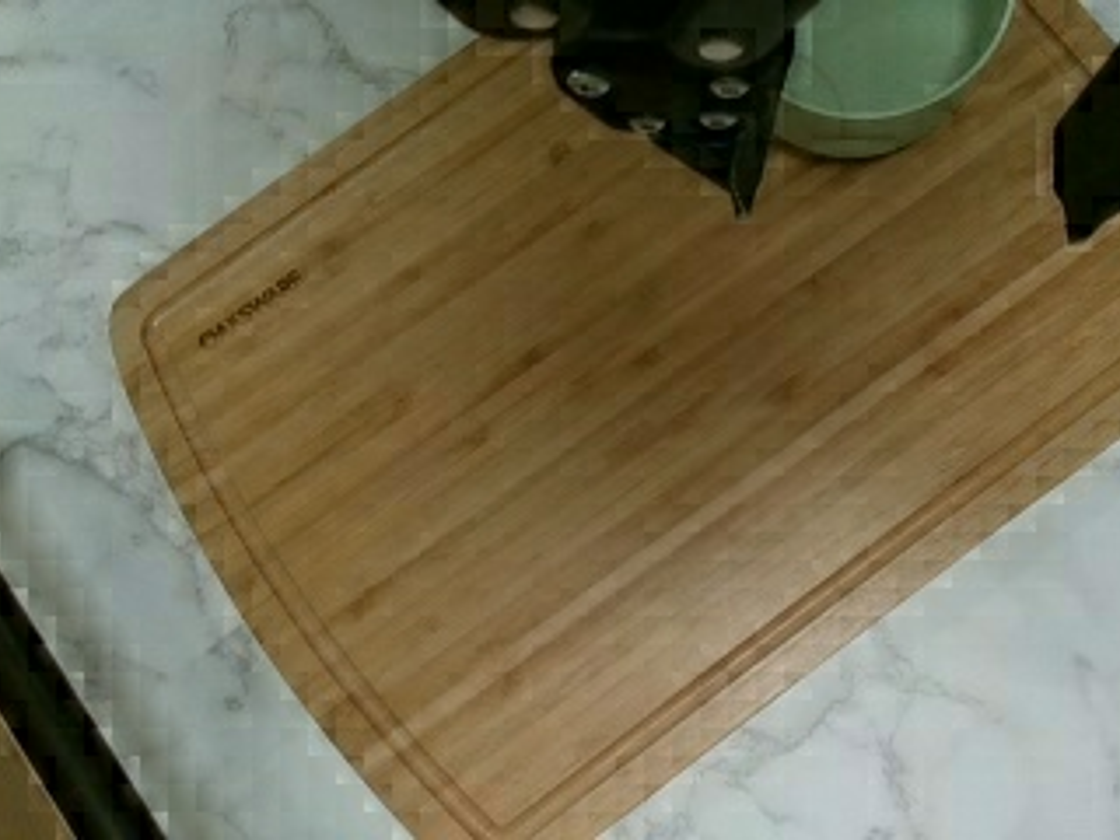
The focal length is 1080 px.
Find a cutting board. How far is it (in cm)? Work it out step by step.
Location: (645, 474)
Edges: (461, 53), (884, 606)
Span in the image = √((884 − 461)² + (606 − 53)²) = 696 px
Real span ≈ 29.3 cm
Depth = focal length × real span / span in the image = 1080 × 29.3 / 696 = 45.5 cm
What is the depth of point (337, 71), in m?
0.47
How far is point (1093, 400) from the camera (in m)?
0.44
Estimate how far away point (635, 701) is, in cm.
42.1
